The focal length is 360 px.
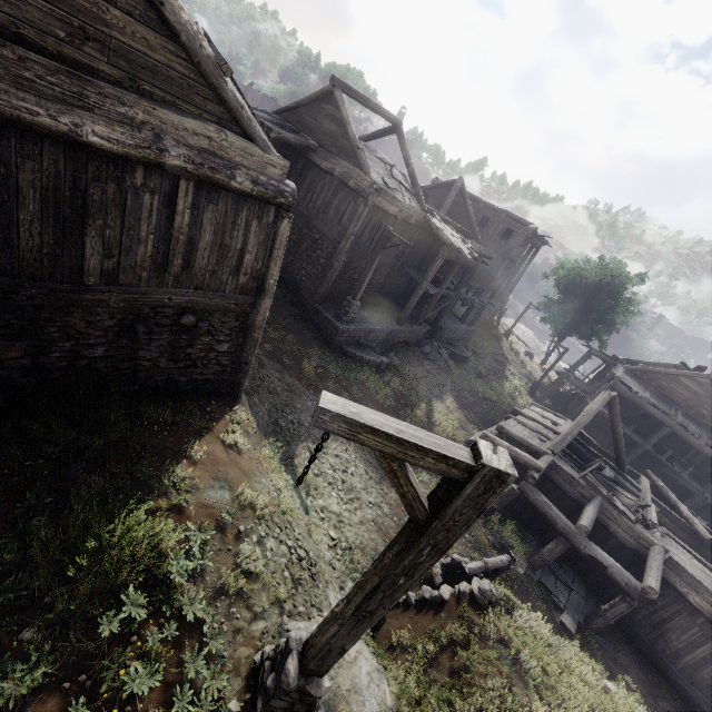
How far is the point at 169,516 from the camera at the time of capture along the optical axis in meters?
5.91

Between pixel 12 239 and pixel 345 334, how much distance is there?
12731mm

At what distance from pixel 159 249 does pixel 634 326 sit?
81074mm

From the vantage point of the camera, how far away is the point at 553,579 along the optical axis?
43.9ft

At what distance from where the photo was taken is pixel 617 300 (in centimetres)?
3406

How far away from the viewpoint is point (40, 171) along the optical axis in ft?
15.5

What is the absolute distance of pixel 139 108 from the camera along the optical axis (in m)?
4.95

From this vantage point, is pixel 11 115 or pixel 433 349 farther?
pixel 433 349

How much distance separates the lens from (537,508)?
43.4ft

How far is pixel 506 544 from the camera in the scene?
42.6 ft

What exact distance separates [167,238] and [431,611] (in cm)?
931

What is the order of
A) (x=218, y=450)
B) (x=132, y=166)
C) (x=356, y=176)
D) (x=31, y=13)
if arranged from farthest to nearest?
(x=356, y=176) → (x=218, y=450) → (x=132, y=166) → (x=31, y=13)

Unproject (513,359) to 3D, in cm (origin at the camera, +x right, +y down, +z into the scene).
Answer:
(1573, 39, 3556)

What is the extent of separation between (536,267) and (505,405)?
63.7 meters

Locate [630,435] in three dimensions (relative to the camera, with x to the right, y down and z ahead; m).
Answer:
(20.33, 5.90, 26.39)

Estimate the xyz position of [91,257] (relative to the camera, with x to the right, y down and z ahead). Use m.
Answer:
(-4.13, -1.54, 5.57)

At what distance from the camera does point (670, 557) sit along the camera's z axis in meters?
12.7

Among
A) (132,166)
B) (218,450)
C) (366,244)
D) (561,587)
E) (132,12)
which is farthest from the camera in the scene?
(366,244)

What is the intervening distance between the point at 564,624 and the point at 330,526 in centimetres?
890

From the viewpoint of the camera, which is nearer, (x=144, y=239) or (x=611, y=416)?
(x=144, y=239)

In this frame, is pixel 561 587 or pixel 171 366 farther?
pixel 561 587

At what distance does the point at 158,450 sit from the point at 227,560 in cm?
248

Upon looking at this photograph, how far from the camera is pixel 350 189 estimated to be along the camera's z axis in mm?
16359
